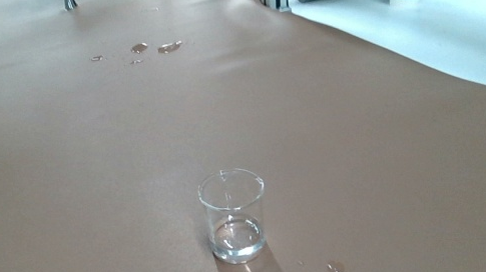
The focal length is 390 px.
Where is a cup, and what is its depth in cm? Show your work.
Pixel: (246, 234)
Opposite edges: (207, 217), (262, 215)
Size in pixels = √((262 - 207)² + (217 - 215)²) = 55 px
Real size ≈ 4.2 cm
Distance = focal length × real size / size in pixels = 390 × 4.2 / 55 = 29.8 cm
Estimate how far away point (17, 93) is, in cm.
67.1
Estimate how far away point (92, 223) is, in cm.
36.7
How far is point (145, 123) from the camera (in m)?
0.508
